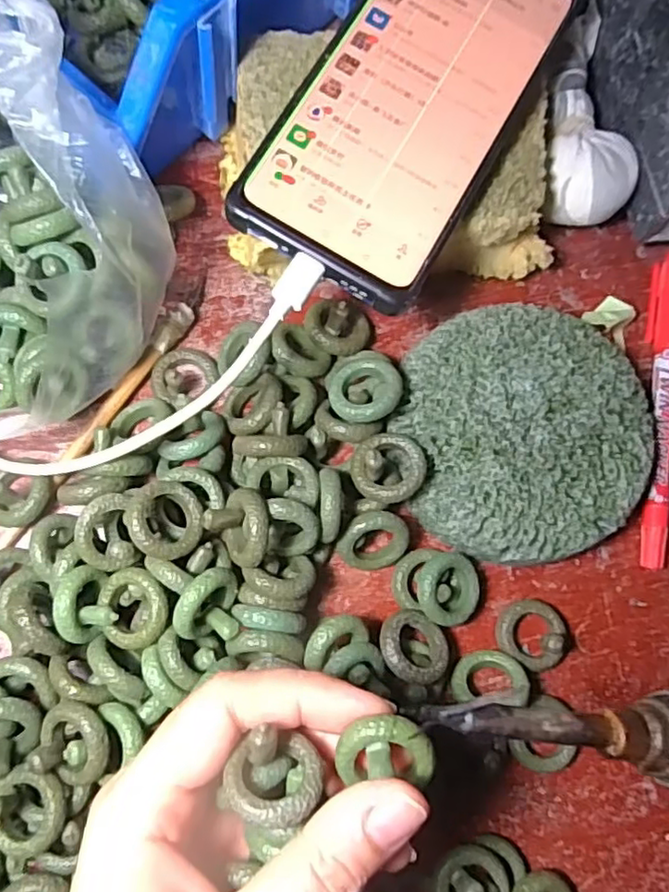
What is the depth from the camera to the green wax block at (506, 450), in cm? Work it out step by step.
Opposite edges: (388, 427), (653, 427)
True size across the line of sight ≈ 10.6 cm
Size in pixels = 653 − 388 = 265 px
Focal length ≈ 630 px
Depth = focal length × true size / size in pixels = 630 × 10.6 / 265 = 25.2 cm
